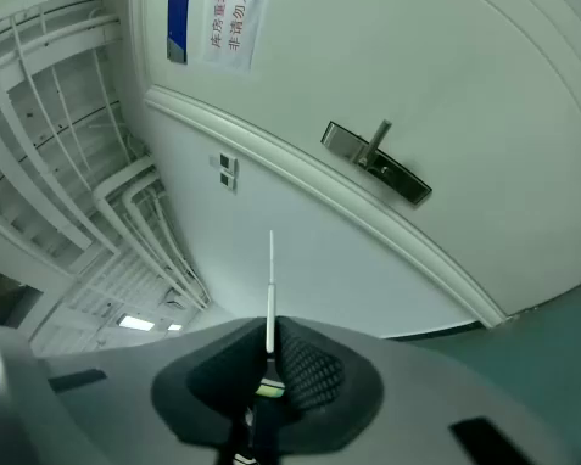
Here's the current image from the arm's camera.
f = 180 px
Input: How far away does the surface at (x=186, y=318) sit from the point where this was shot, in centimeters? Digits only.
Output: 391.6
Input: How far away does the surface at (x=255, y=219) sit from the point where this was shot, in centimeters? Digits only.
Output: 102.6
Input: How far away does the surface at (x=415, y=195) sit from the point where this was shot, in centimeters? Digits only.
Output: 48.9
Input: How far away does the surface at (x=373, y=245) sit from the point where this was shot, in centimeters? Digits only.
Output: 71.9
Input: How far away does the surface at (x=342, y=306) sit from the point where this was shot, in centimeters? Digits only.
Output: 123.4
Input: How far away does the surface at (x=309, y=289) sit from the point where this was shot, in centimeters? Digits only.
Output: 130.0
